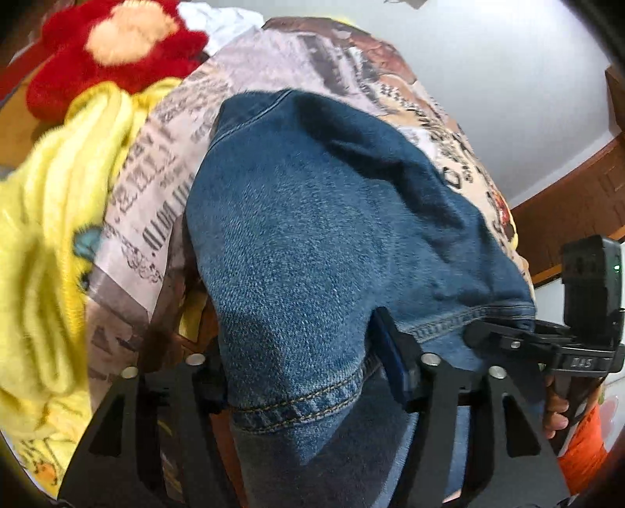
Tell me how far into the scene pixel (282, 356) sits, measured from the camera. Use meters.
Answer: Roughly 0.079 meters.
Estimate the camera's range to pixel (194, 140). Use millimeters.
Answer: It's 153 millimeters away.
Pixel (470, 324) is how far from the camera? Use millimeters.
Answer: Its depth is about 125 millimeters.
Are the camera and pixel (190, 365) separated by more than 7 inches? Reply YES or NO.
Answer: NO
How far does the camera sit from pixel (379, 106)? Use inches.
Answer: Depth: 14.8 inches.
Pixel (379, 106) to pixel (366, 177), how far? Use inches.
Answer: About 13.9 inches.
